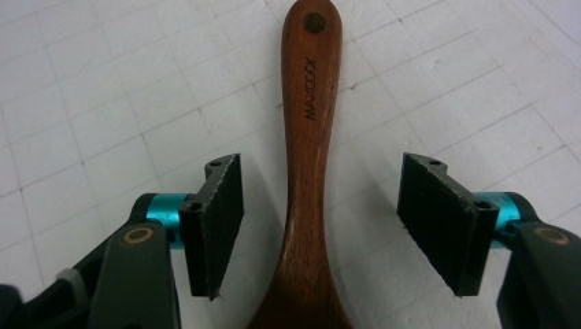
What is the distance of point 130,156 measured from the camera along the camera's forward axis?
114 millimetres

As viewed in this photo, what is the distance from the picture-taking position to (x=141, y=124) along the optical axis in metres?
0.118

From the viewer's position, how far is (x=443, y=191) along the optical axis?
69 millimetres

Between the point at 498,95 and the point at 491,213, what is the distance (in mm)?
83

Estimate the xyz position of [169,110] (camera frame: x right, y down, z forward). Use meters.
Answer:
(-0.048, -0.021, 0.119)

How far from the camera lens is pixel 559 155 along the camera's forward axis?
111 mm

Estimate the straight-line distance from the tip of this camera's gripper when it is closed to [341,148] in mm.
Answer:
16

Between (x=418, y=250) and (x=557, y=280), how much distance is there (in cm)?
5.5

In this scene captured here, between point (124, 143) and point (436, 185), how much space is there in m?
0.110

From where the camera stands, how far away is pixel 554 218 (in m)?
0.105

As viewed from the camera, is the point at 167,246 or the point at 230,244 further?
the point at 230,244

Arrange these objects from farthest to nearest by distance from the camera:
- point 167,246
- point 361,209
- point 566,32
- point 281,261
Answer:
point 566,32
point 361,209
point 281,261
point 167,246

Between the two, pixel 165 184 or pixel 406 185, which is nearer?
pixel 406 185

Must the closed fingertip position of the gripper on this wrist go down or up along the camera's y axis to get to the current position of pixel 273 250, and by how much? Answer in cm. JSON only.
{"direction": "down", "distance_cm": 2.3}

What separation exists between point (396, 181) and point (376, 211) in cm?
1.4

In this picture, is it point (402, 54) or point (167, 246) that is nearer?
point (167, 246)

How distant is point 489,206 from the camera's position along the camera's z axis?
61 mm

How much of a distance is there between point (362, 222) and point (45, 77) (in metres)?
0.142

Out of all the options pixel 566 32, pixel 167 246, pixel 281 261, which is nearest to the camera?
pixel 167 246

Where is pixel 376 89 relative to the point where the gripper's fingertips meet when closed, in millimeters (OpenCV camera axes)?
(26, -36, 8)

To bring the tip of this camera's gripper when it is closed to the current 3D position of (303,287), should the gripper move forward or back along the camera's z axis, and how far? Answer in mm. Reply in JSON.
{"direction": "back", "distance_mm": 33}

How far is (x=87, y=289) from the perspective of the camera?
5.9cm

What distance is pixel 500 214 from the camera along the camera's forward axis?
0.224 ft

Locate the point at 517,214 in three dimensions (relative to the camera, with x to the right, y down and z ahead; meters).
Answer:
(0.052, 0.012, 0.068)

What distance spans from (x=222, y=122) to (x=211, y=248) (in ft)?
0.199

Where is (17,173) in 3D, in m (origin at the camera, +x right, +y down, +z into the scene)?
(-0.104, 0.004, 0.113)

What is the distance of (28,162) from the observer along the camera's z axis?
11.4 centimetres
